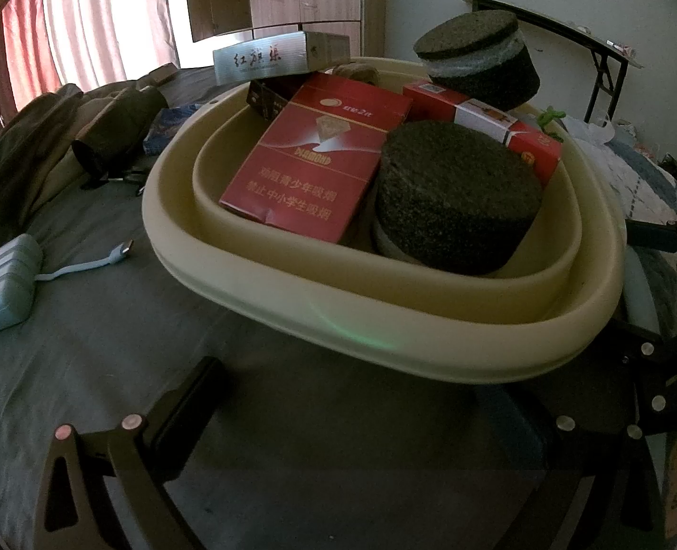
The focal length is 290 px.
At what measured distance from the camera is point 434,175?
0.279ft

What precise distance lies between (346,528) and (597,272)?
0.127 m

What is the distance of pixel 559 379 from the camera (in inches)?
3.59

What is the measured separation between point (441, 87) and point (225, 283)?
0.467 ft

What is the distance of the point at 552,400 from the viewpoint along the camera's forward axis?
3.40 inches

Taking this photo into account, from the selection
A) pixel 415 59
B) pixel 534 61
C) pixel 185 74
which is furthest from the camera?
pixel 415 59

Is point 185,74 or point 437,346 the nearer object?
point 437,346

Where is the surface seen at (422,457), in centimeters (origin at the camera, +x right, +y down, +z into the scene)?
(2.9, 6.3, 8.4)

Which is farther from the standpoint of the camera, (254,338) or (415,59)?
(415,59)

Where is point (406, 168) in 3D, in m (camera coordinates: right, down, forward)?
(0.021, -0.034, 0.086)

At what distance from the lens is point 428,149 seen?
0.094 metres

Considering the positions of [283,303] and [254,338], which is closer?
[283,303]

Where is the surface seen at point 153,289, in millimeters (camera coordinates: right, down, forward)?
(-95, 7, 128)

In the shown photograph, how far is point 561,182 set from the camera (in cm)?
12.4

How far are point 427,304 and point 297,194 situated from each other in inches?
2.35

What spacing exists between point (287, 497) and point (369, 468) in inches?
1.18

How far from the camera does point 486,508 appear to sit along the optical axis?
6.7 cm

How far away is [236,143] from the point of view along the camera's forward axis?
144 millimetres

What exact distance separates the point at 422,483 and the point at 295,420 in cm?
5.1

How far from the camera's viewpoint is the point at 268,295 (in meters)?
0.068

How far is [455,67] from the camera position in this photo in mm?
113

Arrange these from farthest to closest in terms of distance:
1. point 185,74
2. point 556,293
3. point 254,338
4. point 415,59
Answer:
point 415,59
point 185,74
point 254,338
point 556,293

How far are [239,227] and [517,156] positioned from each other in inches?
4.46
